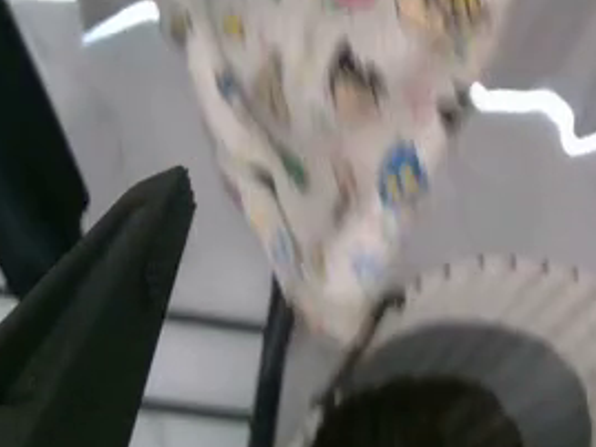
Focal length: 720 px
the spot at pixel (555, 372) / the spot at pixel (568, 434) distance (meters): 0.078
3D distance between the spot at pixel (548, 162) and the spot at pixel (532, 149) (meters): 0.044
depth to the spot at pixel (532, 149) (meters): 1.472
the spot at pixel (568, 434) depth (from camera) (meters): 0.864
